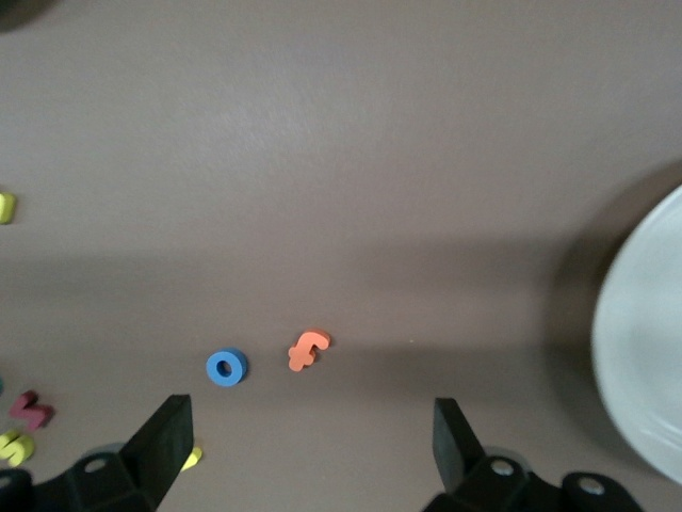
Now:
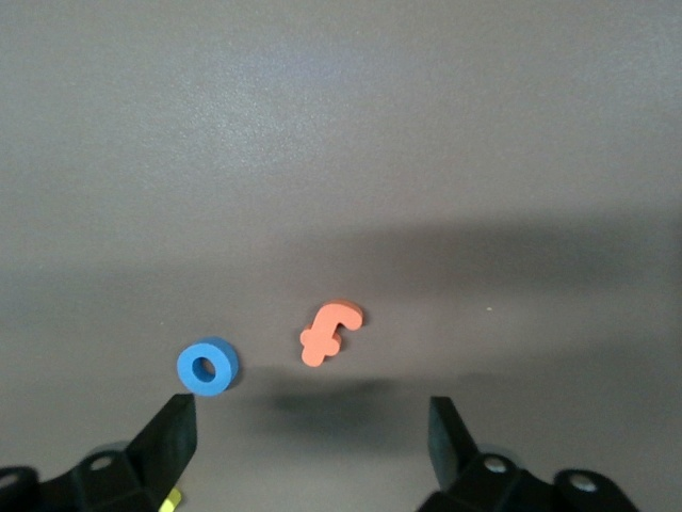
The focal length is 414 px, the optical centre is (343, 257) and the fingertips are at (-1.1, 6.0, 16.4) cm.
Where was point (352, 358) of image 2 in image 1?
[322, 368]
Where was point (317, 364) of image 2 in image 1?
[298, 370]
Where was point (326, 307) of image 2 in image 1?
[305, 334]
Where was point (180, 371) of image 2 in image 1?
[208, 369]
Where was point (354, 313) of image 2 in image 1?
[323, 338]
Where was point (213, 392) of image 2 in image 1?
[229, 383]
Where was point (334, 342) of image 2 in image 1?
[310, 356]
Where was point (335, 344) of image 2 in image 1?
[310, 357]
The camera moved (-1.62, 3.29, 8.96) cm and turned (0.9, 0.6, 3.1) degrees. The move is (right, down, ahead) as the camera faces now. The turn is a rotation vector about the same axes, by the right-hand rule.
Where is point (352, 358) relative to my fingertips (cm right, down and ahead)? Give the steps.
Match in image 1: (322, 368)
Lens distortion: small
Without the rotation = (322, 368) rotated by (-0.9, -0.6, -3.1) degrees = (324, 376)
Disparity in x = 324 - 352 = -28 px
Pixels from centre = 324 - 343 = -19 px
Depth = (focal length * move right - pixels from centre * move ahead) / disparity = (414 * (-1.62) - (-19) * 8.96) / (-28) = (-670.68 - (-170.24)) / (-28) = -500.44 / (-28) = 17.9 cm
Right of the camera = (x - centre x) * depth / focal length = (352 - 343) * 17.9 / 414 = 0.4 cm
Down from the camera = (y - centre y) * depth / focal length = (358 - 257) * 17.9 / 414 = 4.4 cm
From the fingertips = (right, down, depth) - fingertips = (0.4, 4.4, 17.9) - (-1.1, 6.0, 16.4) = (1.5, -1.6, 1.5) cm
Between the fingers? no
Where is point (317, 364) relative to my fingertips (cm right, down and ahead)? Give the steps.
Match in image 1: (298, 370)
Lens distortion: small
Without the rotation = (298, 370) rotated by (-0.9, -0.6, -3.1) degrees = (300, 380)
Disparity in x = 300 - 317 = -17 px
Pixels from centre = 300 - 343 = -43 px
Depth = (focal length * move right - pixels from centre * move ahead) / disparity = (414 * (-1.62) - (-43) * 8.96) / (-17) = (-670.68 - (-385.28)) / (-17) = -285.4 / (-17) = 16.8 cm
Right of the camera = (x - centre x) * depth / focal length = (317 - 343) * 16.8 / 414 = -1.1 cm
Down from the camera = (y - centre y) * depth / focal length = (364 - 257) * 16.8 / 414 = 4.3 cm
From the fingertips = (right, down, depth) - fingertips = (-1.1, 4.3, 16.8) - (-1.1, 6.0, 16.4) = (0.0, -1.7, 0.4) cm
Between the fingers? maybe
